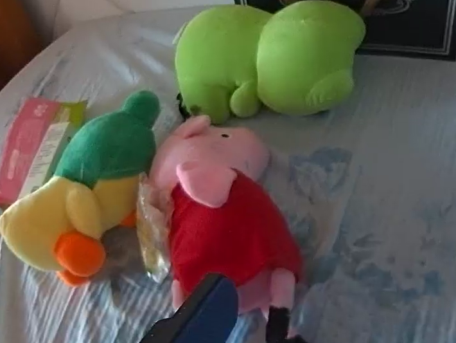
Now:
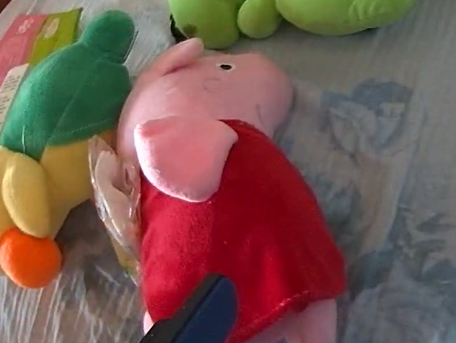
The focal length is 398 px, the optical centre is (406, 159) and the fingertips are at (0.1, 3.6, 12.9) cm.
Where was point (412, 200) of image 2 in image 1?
[349, 225]
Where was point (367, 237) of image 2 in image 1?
[318, 250]
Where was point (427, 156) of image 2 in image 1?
[360, 196]
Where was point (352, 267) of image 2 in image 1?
[308, 268]
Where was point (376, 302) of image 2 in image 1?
[324, 291]
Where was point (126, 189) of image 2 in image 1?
[161, 207]
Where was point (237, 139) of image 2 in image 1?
[236, 178]
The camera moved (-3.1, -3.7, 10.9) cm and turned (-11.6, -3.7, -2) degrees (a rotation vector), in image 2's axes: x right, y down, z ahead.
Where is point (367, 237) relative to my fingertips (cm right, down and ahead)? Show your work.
In image 1: (318, 250)
Lens distortion: small
With the camera's turn undone = (318, 250) rotated by (11.6, 3.7, 2) degrees = (345, 165)
Parallax in y = 165 - 237 = -72 px
Pixels from centre = 165 - 159 = 6 px
Depth = (focal length * move down - pixels from centre * move ahead) / parallax = (398 * (-3.7) - 6 * 10.9) / (-72) = (-1472.6 - 65.4) / (-72) = -1538 / (-72) = 21.4 cm
Right of the camera = (x - centre x) * depth / focal length = (367 - 406) * 21.4 / 398 = -2.1 cm
Down from the camera = (y - centre y) * depth / focal length = (237 - 159) * 21.4 / 398 = 4.2 cm
From the fingertips = (right, down, depth) - fingertips = (-2.1, 4.2, 21.4) - (0.1, 3.6, 12.9) = (-2.2, 0.6, 8.5) cm
Between the fingers? no
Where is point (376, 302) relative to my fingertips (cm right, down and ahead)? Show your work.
In image 1: (324, 291)
Lens distortion: small
With the camera's turn undone = (324, 291) rotated by (11.6, 3.7, 2) degrees = (351, 203)
Parallax in y = 203 - 302 = -99 px
Pixels from centre = 203 - 159 = 44 px
Depth = (focal length * move down - pixels from centre * move ahead) / parallax = (398 * (-3.7) - 44 * 10.9) / (-99) = (-1472.6 - 479.6) / (-99) = -1952.2 / (-99) = 19.7 cm
Right of the camera ~ -1.6 cm
Down from the camera ~ 7.4 cm
From the fingertips = (right, down, depth) - fingertips = (-1.6, 7.4, 19.7) - (0.1, 3.6, 12.9) = (-1.7, 3.8, 6.8) cm
Between the fingers? no
